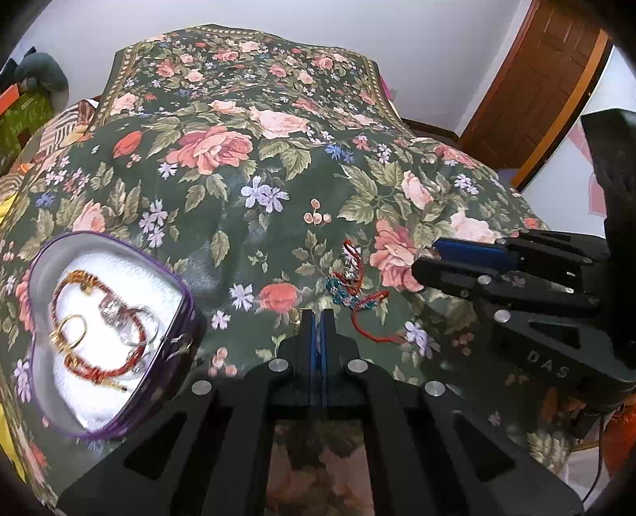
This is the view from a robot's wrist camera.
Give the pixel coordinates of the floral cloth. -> (278,157)
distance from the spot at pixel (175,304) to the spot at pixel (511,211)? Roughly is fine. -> 26 centimetres
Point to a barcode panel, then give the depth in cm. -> I don't see the barcode panel anywhere in the frame.
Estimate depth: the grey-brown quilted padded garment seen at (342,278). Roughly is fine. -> This photo doesn't show any grey-brown quilted padded garment.
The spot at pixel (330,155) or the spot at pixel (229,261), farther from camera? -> The spot at pixel (330,155)
